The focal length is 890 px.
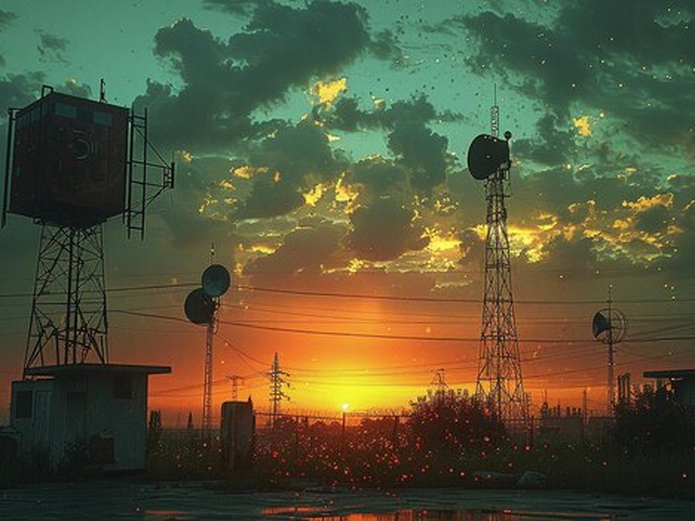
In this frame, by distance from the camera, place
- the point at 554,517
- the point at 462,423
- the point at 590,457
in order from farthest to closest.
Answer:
1. the point at 462,423
2. the point at 590,457
3. the point at 554,517

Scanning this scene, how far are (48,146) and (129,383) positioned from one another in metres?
13.2

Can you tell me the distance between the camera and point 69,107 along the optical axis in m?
41.5

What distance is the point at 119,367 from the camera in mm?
32705

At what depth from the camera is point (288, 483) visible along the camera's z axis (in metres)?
27.1

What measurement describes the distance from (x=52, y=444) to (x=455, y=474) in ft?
47.8

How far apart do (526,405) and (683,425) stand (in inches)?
735

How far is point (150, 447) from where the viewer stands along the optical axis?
116 feet

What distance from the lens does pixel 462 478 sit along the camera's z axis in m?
28.2

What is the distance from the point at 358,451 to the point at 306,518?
633 inches

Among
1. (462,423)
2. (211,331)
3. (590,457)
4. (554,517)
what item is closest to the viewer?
(554,517)

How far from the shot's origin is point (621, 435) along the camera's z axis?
109ft

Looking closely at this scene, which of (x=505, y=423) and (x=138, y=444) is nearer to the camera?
(x=138, y=444)

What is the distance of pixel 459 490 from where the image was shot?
26.3 metres

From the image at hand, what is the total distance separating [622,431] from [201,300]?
108ft

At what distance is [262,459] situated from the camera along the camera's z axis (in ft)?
106

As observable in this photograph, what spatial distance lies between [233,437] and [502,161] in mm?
31251

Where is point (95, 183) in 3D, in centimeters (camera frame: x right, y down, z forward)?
(-1181, -362, 4167)

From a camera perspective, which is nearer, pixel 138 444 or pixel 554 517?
pixel 554 517

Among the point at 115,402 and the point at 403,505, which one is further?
the point at 115,402

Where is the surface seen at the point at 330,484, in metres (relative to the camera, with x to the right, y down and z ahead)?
(-0.53, 6.96, 27.59)

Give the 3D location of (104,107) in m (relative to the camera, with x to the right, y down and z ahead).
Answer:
(-11.74, -7.39, 42.95)

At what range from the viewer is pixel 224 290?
51.0m
